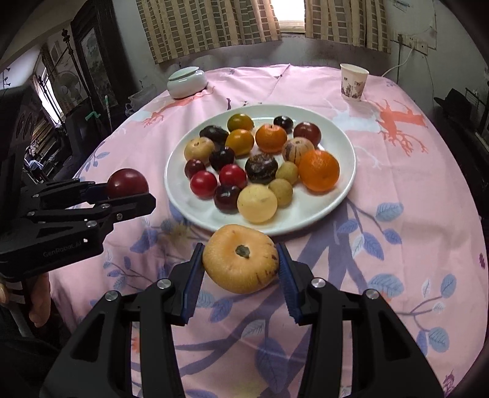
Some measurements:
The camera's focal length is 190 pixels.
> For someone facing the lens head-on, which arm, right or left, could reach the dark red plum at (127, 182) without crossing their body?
Right.
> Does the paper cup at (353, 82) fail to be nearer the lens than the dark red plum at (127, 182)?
Yes.
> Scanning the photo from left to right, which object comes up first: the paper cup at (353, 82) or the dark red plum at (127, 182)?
The dark red plum.
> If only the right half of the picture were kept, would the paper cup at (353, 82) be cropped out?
No.
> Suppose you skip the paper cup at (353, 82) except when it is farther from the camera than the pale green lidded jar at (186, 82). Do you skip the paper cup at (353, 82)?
Yes.
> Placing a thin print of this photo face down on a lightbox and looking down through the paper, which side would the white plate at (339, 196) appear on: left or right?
Left.
